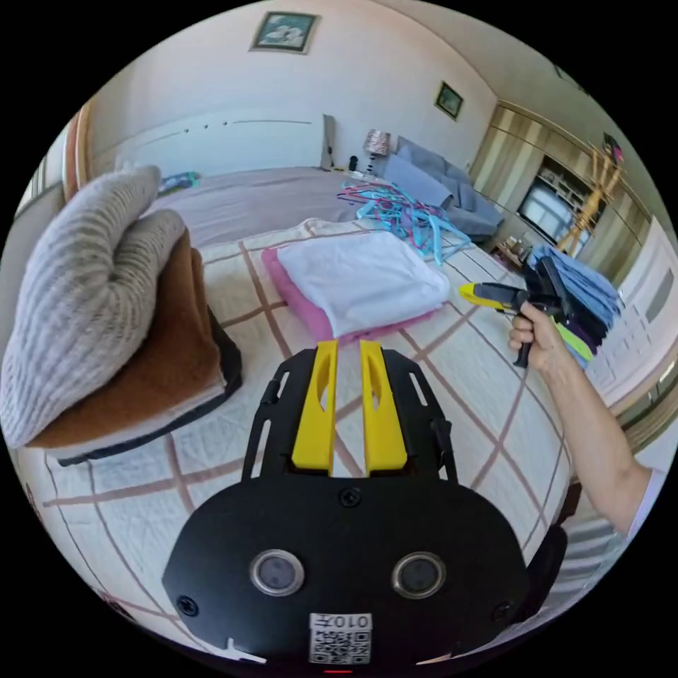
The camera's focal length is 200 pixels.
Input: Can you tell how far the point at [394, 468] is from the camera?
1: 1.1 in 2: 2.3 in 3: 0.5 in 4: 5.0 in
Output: 2
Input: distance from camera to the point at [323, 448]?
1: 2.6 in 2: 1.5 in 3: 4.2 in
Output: 1
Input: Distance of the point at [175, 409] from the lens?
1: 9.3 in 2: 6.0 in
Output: 2
